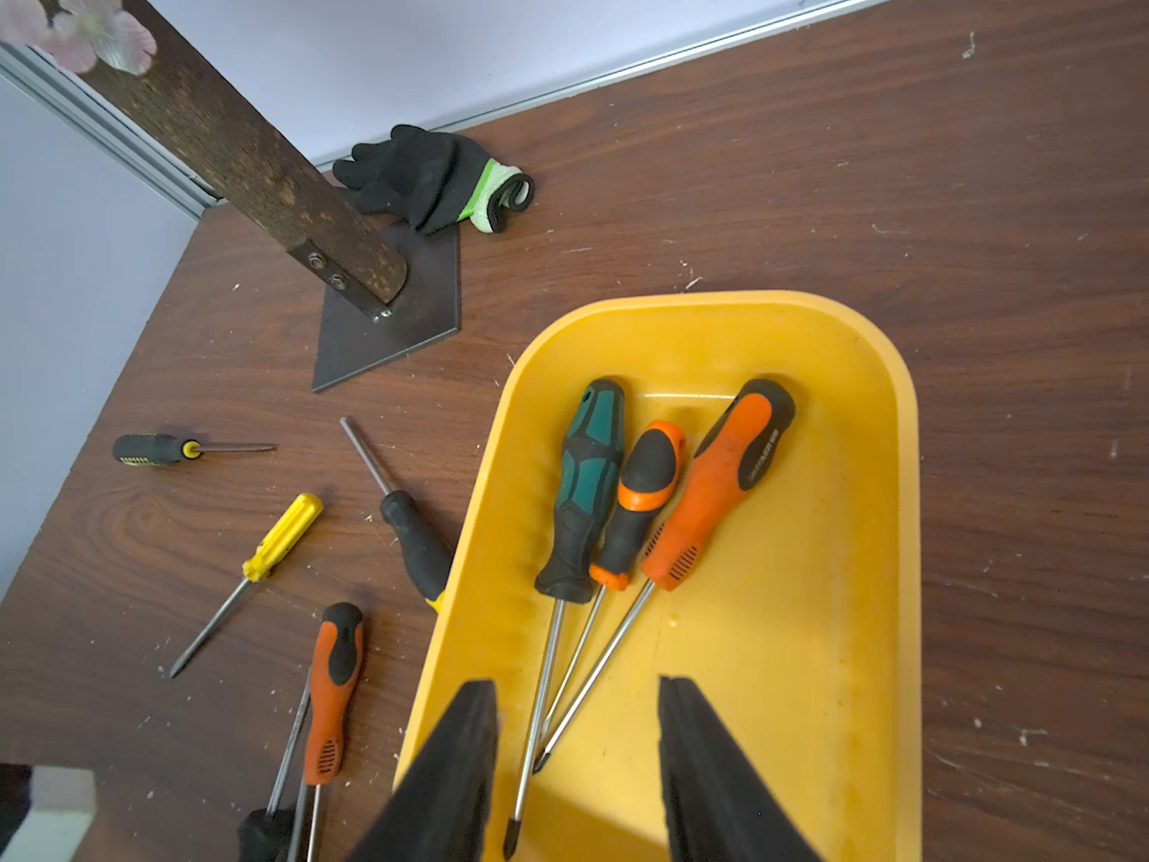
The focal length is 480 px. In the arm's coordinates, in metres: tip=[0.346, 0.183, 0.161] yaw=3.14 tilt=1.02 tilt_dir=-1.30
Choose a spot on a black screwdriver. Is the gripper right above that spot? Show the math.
Black screwdriver: at (426, 552)
Spot straight below the gripper: (692, 713)
Offset right in the picture ≈ -0.134 m
Offset up in the picture ≈ 0.074 m
Picture right, in the arm's axes = (cos(yaw), sin(yaw)) = (cos(3.14), sin(3.14)) = (-1.000, 0.002)
Picture up, in the arm's axes = (-sin(yaw), cos(yaw)) = (-0.002, -1.000)
Move = offset right · picture right + offset up · picture up = -0.134 · (-1.000, 0.002) + 0.074 · (-0.002, -1.000) = (0.134, -0.074) m
New position = tip + move = (0.346, 0.183) + (0.134, -0.074) = (0.480, 0.109) m
Distance to move = √(0.134² + (-0.074)²) = 0.153 m
Lined up (within 0.02 m)? 0.153 ≥ 0.02, so no
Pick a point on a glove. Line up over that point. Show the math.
Glove: at (426, 177)
Spot straight below the gripper: (692, 713)
Offset right in the picture ≈ -0.170 m
Offset up in the picture ≈ 0.376 m
Picture right, in the arm's axes = (cos(yaw), sin(yaw)) = (cos(3.14), sin(3.14)) = (-1.000, 0.002)
Picture up, in the arm's axes = (-sin(yaw), cos(yaw)) = (-0.002, -1.000)
Move = offset right · picture right + offset up · picture up = -0.170 · (-1.000, 0.002) + 0.376 · (-0.002, -1.000) = (0.169, -0.376) m
New position = tip + move = (0.346, 0.183) + (0.169, -0.376) = (0.515, -0.193) m
Distance to move = √(0.169² + (-0.376)²) = 0.412 m
Lined up before moving (within 0.02 m)? 0.412 ≥ 0.02, so no
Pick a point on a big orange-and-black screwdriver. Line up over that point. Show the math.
Big orange-and-black screwdriver: at (737, 450)
Spot straight below the gripper: (692, 713)
Offset right in the picture ≈ 0.038 m
Offset up in the picture ≈ 0.094 m
Picture right, in the arm's axes = (cos(yaw), sin(yaw)) = (cos(3.14), sin(3.14)) = (-1.000, 0.002)
Picture up, in the arm's axes = (-sin(yaw), cos(yaw)) = (-0.002, -1.000)
Move = offset right · picture right + offset up · picture up = 0.038 · (-1.000, 0.002) + 0.094 · (-0.002, -1.000) = (-0.038, -0.094) m
New position = tip + move = (0.346, 0.183) + (-0.038, -0.094) = (0.308, 0.089) m
Distance to move = √((-0.038)² + (-0.094)²) = 0.101 m
Lined up before moving (within 0.02 m)? 0.101 ≥ 0.02, so no
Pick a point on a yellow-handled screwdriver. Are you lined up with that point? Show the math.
Yellow-handled screwdriver: at (306, 507)
Spot straight below the gripper: (692, 713)
Offset right in the picture ≈ -0.251 m
Offset up in the picture ≈ 0.118 m
Picture right, in the arm's axes = (cos(yaw), sin(yaw)) = (cos(3.14), sin(3.14)) = (-1.000, 0.002)
Picture up, in the arm's axes = (-sin(yaw), cos(yaw)) = (-0.002, -1.000)
Move = offset right · picture right + offset up · picture up = -0.251 · (-1.000, 0.002) + 0.118 · (-0.002, -1.000) = (0.251, -0.119) m
New position = tip + move = (0.346, 0.183) + (0.251, -0.119) = (0.597, 0.064) m
Distance to move = √(0.251² + (-0.119)²) = 0.278 m
Lined up (within 0.02 m)? 0.278 ≥ 0.02, so no
